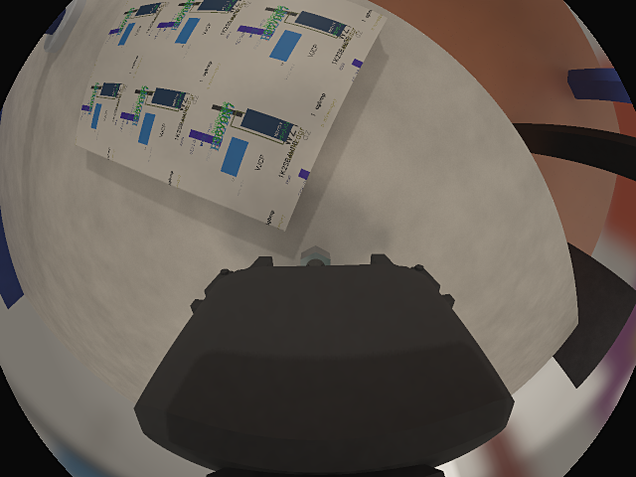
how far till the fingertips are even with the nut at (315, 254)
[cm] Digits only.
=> 1.0
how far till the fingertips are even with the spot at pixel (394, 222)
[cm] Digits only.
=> 2.1
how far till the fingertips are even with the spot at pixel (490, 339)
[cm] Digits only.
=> 3.4
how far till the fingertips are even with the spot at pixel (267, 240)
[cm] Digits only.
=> 1.9
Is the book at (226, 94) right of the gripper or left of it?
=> left
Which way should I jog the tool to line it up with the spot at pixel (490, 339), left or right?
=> right
